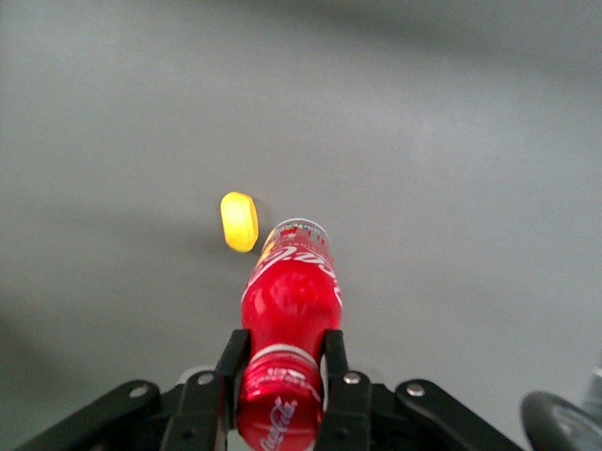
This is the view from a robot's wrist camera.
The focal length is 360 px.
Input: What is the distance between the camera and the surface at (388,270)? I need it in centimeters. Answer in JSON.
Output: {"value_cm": 53.1}
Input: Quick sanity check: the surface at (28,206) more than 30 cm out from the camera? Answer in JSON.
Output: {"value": true}
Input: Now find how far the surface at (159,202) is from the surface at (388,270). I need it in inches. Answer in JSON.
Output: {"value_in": 13.6}
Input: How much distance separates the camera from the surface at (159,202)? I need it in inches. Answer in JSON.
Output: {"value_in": 20.5}
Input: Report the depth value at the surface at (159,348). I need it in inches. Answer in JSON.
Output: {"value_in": 22.3}
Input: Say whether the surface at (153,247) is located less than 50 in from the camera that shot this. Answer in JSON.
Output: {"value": true}
